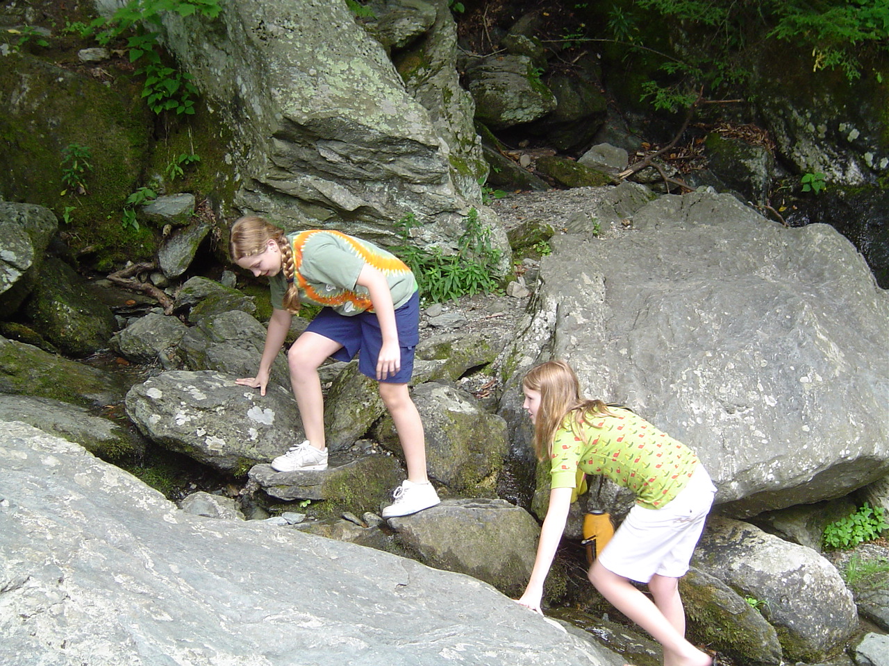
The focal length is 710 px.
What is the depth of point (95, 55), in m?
6.672
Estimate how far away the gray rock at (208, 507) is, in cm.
355.5
